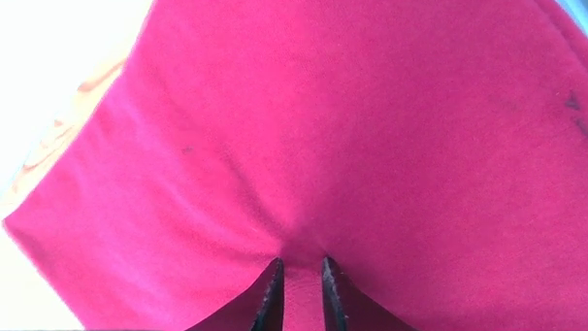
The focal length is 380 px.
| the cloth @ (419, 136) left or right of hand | Right |
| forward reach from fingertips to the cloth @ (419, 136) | 2 cm |
